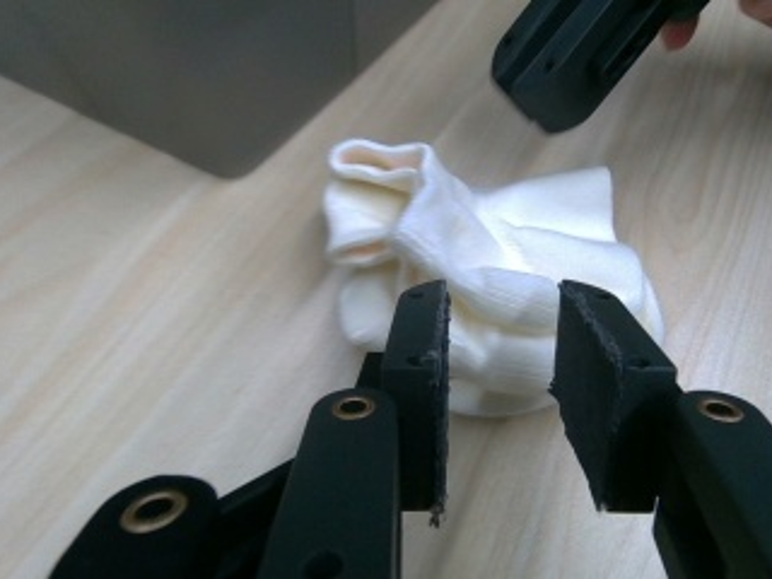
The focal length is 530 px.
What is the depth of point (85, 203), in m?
0.172
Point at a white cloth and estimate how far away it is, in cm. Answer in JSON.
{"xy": [505, 240], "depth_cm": 12.7}
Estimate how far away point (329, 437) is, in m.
0.063
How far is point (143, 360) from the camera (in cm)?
14.6
